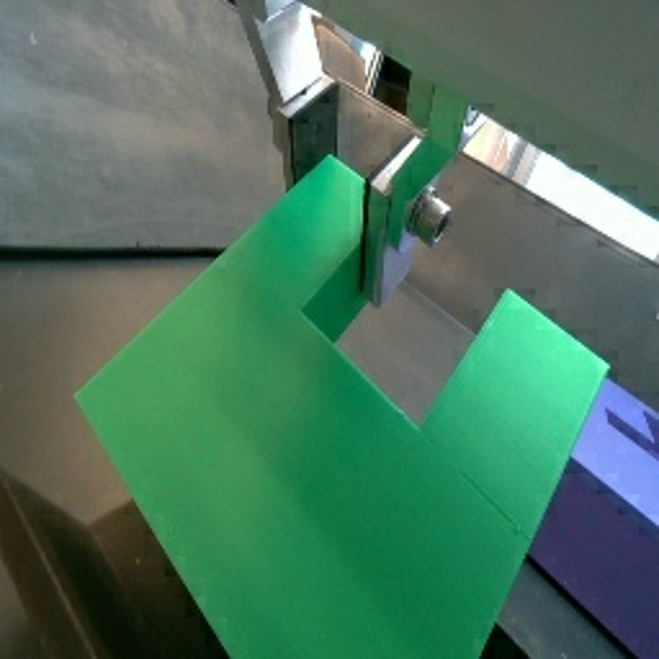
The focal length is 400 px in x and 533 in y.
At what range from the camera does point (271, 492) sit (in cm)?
9.4

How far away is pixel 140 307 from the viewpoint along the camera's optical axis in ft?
0.79

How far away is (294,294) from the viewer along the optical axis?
4.64 inches

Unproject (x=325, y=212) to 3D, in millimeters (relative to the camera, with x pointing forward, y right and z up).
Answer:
(132, 1, 29)

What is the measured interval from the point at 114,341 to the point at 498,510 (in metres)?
0.19

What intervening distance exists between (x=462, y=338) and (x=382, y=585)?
0.43 m

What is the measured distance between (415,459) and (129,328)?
0.598 feet

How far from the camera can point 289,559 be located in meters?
0.09

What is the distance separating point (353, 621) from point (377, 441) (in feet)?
0.10

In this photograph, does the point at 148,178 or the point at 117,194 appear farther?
the point at 148,178

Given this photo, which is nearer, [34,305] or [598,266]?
[34,305]

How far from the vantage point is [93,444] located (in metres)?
0.16

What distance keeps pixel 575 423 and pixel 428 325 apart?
367mm

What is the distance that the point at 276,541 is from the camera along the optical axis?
89 millimetres

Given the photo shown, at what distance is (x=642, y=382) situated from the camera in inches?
17.13

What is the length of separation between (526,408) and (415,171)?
5.5cm

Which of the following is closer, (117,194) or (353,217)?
(353,217)

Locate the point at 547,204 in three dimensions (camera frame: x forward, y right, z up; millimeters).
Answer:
(485, 273, 114)

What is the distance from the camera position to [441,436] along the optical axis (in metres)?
0.10

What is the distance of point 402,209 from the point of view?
4.42 inches

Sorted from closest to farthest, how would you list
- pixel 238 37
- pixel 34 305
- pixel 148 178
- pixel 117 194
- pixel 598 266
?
1. pixel 34 305
2. pixel 117 194
3. pixel 148 178
4. pixel 238 37
5. pixel 598 266

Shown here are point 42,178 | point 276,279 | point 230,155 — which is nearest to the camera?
point 276,279

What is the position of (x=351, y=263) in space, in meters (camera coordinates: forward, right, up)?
(0.128, 0.009, 0.015)
